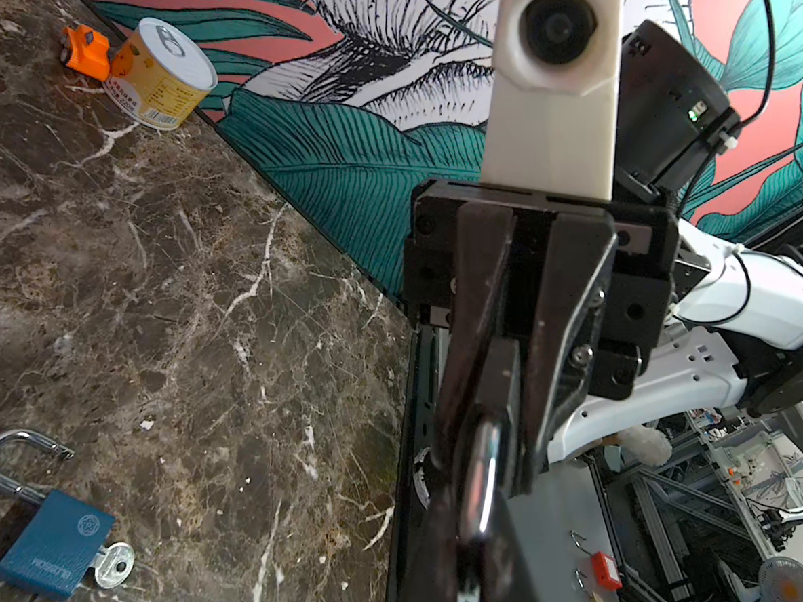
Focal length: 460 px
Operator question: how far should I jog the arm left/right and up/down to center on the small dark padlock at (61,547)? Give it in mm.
197 mm to the left / 134 mm down

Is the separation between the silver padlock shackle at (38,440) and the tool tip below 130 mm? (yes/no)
No

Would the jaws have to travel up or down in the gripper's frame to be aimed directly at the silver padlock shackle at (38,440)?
Down

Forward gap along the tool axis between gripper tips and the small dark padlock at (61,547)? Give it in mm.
81 mm

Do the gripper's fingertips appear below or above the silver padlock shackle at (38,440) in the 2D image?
Below

